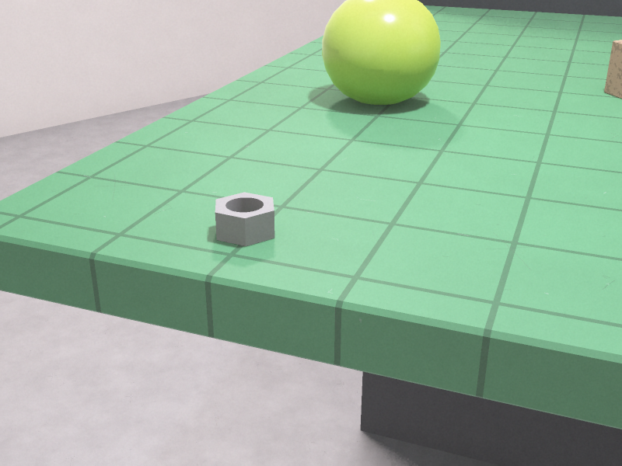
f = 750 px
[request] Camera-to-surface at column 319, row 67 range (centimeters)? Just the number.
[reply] 63.6
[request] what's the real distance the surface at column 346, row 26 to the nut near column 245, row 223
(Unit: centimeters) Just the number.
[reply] 22.2
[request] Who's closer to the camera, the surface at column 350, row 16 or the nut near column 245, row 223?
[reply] nut near column 245, row 223
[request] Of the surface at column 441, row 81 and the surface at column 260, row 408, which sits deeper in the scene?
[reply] surface at column 260, row 408
